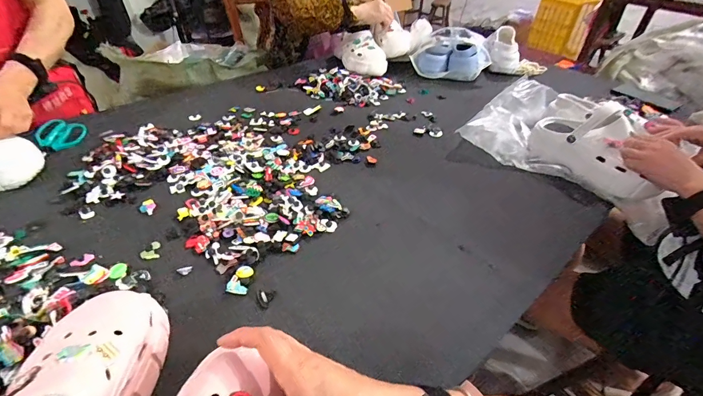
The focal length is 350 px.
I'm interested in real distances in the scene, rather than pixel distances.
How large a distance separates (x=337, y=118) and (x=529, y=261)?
0.59 metres

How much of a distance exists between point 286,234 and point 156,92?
842 mm

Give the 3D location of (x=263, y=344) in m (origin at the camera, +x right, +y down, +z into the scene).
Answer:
(-0.074, 0.123, 0.290)

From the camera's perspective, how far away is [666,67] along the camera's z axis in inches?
54.76

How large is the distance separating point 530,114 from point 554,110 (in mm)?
61

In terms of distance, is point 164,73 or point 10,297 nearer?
point 10,297

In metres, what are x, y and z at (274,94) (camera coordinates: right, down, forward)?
(-0.216, -0.292, 0.972)

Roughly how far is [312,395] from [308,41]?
48.14 inches

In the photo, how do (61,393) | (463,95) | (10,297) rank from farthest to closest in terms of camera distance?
(463,95) > (10,297) > (61,393)

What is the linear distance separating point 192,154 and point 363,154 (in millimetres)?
355

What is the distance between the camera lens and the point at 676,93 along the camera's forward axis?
1422mm

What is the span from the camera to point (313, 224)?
1.879 feet

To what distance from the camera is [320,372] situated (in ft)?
0.92

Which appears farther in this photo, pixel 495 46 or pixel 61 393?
pixel 495 46

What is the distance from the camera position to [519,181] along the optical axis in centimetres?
74.2

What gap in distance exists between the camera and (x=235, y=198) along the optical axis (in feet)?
2.01

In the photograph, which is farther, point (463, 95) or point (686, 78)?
point (686, 78)

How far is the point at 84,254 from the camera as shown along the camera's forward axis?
515 mm

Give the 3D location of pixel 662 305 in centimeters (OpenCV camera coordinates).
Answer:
(61.4, 21.2, 68.2)

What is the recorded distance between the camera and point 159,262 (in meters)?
0.52

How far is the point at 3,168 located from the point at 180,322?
1.556 feet

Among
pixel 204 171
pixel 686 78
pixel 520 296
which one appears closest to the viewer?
pixel 204 171

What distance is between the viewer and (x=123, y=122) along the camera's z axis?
32.48 inches
